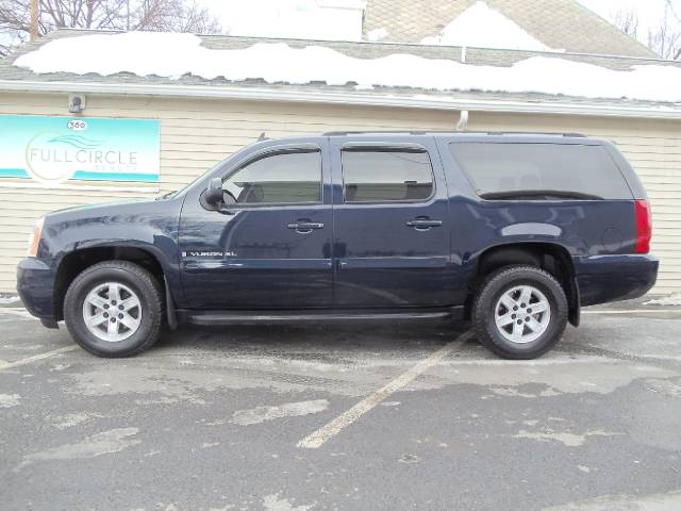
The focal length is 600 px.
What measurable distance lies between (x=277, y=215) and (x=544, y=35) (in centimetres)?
1268

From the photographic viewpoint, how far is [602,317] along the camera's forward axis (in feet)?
23.4

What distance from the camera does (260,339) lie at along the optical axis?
19.1 feet

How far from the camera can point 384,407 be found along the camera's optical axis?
4074 millimetres

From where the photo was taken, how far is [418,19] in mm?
15781

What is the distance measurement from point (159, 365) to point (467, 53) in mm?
8248

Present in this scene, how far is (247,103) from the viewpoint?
856 centimetres

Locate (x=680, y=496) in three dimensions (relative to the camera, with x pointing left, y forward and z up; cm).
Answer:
(-168, 295, -119)

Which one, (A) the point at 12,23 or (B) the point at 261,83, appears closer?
(B) the point at 261,83

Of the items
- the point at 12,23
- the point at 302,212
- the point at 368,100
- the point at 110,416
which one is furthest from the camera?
the point at 12,23

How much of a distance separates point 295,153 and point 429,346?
7.19 ft

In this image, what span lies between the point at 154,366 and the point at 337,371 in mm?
1514

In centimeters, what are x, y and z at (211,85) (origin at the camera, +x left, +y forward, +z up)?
(183, 847, 240)

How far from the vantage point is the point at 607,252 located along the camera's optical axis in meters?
5.15

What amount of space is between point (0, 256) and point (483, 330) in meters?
7.03

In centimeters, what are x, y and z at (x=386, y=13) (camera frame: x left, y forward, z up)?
(-124, 1606, 650)

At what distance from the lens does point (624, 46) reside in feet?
49.1

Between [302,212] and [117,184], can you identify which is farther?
[117,184]

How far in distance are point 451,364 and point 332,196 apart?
5.74ft

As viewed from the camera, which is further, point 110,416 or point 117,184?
point 117,184

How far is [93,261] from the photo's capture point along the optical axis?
536 cm

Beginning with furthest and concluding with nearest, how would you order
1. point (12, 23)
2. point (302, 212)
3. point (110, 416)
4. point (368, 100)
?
point (12, 23), point (368, 100), point (302, 212), point (110, 416)

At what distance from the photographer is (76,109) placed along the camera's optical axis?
8352mm
